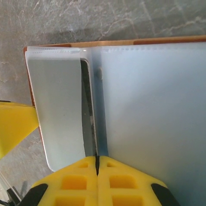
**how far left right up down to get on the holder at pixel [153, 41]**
2.0 cm to the right; 6.5 cm up

